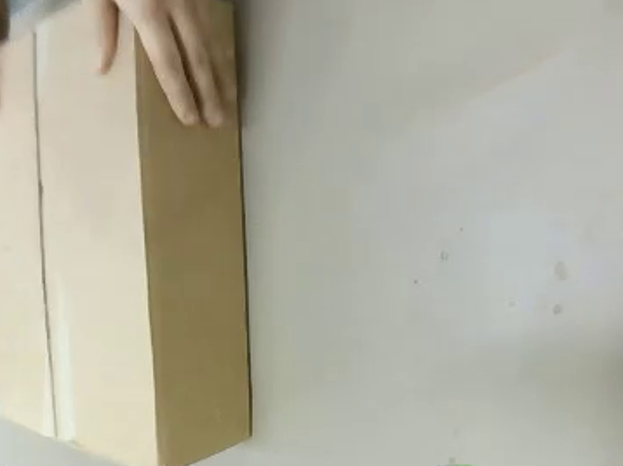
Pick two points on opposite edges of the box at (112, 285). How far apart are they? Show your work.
True span: about 28.6 cm
Endpoints: (103, 76), (120, 463)
Span in the image = sqrt((120 - 103)^2 + (463 - 76)^2) = 387 px
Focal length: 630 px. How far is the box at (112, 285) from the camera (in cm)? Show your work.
Depth = focal length * true span / span in the image = 630 * 28.6 / 387 = 46.6 cm
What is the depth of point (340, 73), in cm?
41.2
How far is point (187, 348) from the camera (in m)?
0.450
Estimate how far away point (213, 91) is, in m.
0.426
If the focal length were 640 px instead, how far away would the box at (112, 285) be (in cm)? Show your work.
Depth = focal length * true span / span in the image = 640 * 28.6 / 387 = 47.3 cm
